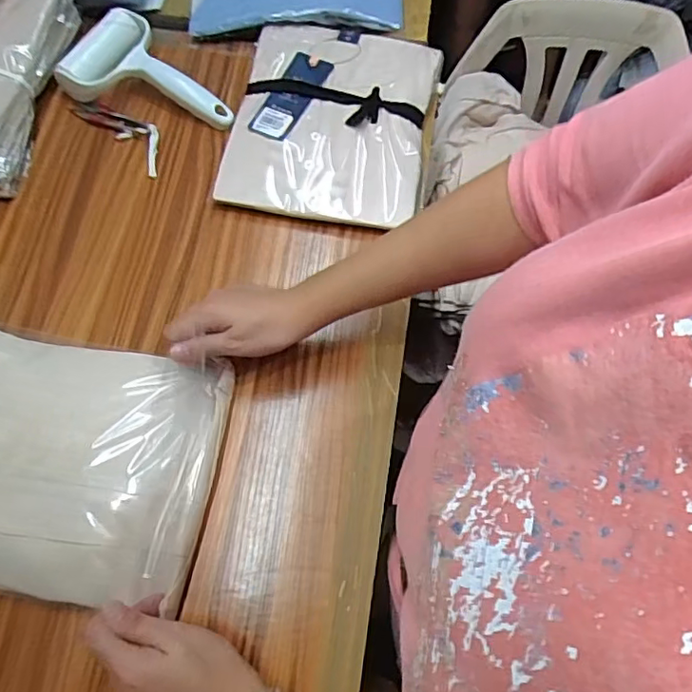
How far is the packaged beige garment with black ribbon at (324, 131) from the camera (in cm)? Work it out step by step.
Opposite edges: (226, 143), (422, 176)
Real size ≈ 21.8 cm
Size in the image = sqrt((422 - 226)^2 + (176 - 143)^2) = 199 px
Focal length ≈ 550 px
Distance from the camera = focal length * real size / size in the image = 550 * 21.8 / 199 = 60.3 cm
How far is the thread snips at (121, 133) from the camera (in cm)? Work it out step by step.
Opposite edges: (75, 104), (158, 175)
Real size ≈ 11.8 cm
Size in the image = sqrt((158 - 75)^2 + (175 - 104)^2) = 109 px
Distance from the camera = focal length * real size / size in the image = 550 * 11.8 / 109 = 59.5 cm
